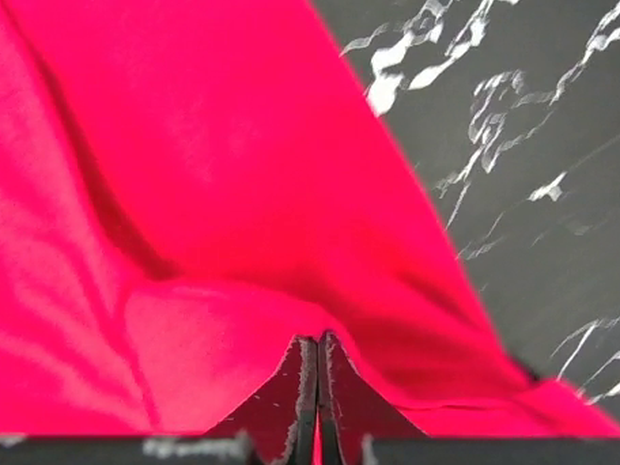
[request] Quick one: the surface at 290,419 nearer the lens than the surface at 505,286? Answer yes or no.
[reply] yes
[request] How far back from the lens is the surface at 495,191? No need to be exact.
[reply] 22 cm
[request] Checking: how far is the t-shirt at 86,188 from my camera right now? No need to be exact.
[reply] 19 cm
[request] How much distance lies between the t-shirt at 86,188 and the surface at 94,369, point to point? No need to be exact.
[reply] 6 cm
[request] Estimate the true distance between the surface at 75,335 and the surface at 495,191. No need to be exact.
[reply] 17 cm
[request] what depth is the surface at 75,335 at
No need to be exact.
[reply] 19 cm
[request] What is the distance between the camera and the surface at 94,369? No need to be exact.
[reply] 19 cm
